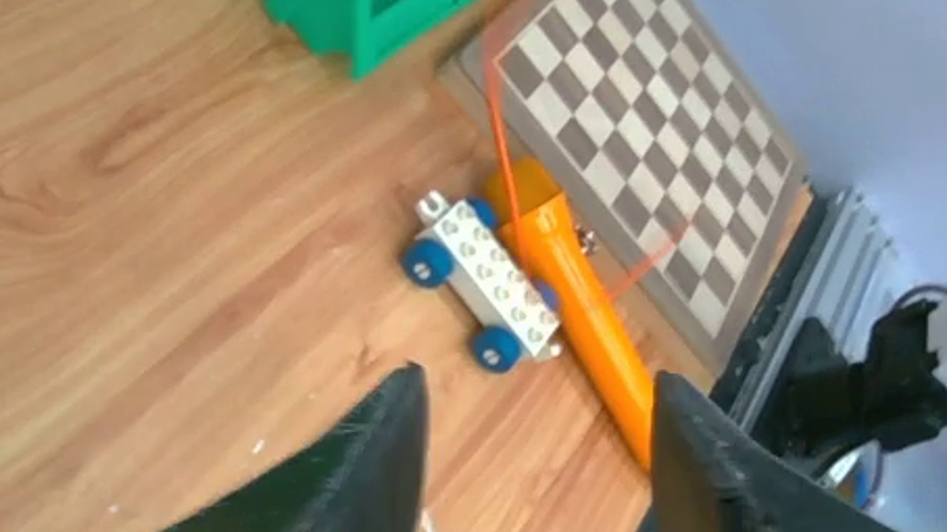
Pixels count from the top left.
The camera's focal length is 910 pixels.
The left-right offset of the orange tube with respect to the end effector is 0.4 centimeters right.
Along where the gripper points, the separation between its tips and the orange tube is 27.7 centimeters.
